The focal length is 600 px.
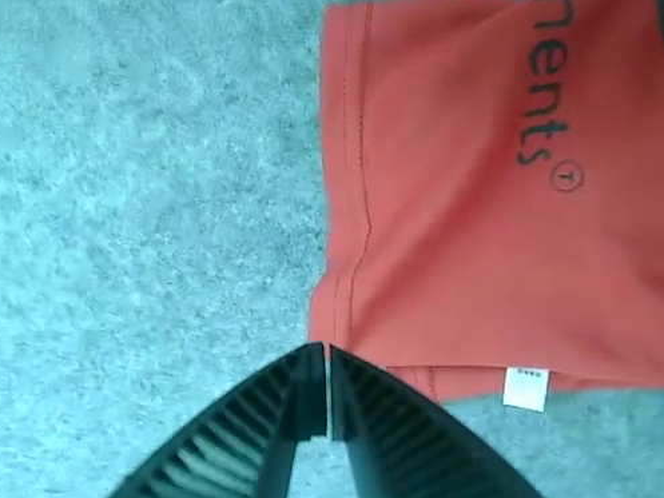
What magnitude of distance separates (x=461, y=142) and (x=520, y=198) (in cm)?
2.7

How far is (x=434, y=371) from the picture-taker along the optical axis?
21.5cm

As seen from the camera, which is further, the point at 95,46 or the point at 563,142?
the point at 95,46

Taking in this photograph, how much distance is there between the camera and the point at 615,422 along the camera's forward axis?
23.0 cm

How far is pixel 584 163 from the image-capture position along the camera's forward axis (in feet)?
0.616

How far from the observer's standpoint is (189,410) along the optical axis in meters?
0.278

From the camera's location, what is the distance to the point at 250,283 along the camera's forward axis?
258 millimetres

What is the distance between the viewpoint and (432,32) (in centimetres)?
20.0

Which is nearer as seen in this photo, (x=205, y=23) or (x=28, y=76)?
(x=205, y=23)

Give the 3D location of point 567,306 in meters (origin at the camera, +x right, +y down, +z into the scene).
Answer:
(0.077, 0.019, 0.194)

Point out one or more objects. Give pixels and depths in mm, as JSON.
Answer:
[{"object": "small white label", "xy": [525, 387], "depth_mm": 218}]

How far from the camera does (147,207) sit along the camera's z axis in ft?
0.862

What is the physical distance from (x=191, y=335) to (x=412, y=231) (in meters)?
0.120

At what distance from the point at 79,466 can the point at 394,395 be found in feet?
0.796

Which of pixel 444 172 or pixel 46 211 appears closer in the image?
pixel 444 172

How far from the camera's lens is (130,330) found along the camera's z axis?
0.277 meters

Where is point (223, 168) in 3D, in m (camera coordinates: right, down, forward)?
(-0.044, -0.033, 0.250)

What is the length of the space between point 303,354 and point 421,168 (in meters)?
0.095
